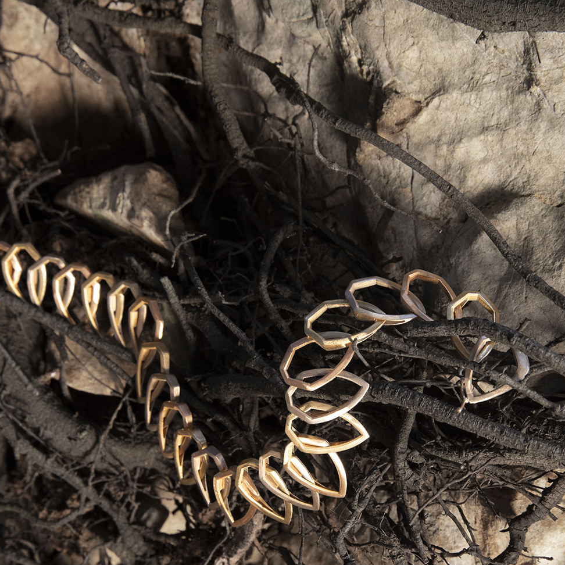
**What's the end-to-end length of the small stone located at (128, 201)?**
5.2 centimeters

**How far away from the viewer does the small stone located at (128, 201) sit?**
33.1 centimeters

